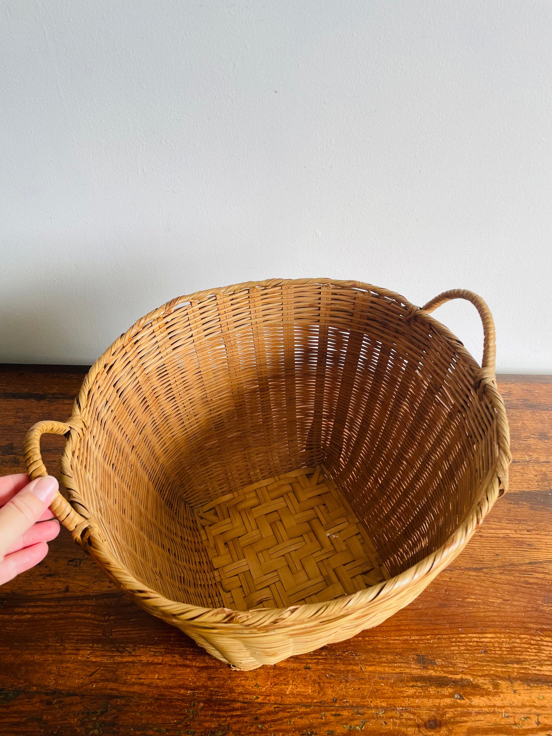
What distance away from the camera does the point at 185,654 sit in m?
0.58

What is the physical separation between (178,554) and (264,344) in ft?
1.13

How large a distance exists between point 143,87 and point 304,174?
0.80 feet

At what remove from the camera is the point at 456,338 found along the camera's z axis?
22.4 inches

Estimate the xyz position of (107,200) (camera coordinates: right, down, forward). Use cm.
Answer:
(-26, -26, 67)

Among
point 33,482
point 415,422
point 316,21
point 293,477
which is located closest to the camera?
point 33,482

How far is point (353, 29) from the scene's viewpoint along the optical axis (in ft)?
1.72

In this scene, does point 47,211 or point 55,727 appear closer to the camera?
point 55,727

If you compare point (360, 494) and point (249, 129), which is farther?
point (360, 494)

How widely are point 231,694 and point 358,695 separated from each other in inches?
6.4

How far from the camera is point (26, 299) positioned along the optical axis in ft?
2.66

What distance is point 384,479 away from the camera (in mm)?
706

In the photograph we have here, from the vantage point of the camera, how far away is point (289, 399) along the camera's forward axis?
0.76 meters

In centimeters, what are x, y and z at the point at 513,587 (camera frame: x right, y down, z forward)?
(36, 33, 66)

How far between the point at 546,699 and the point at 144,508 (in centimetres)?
59

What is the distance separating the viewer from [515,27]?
527 millimetres

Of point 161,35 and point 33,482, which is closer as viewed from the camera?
point 33,482

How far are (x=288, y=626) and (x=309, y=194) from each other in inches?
22.7

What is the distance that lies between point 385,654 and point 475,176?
702mm

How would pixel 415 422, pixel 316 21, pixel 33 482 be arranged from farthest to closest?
pixel 415 422, pixel 316 21, pixel 33 482

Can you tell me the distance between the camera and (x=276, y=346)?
70 centimetres

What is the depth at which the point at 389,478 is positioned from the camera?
70cm

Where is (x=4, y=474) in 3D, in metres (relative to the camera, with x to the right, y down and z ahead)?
(-0.47, 0.19, 0.76)
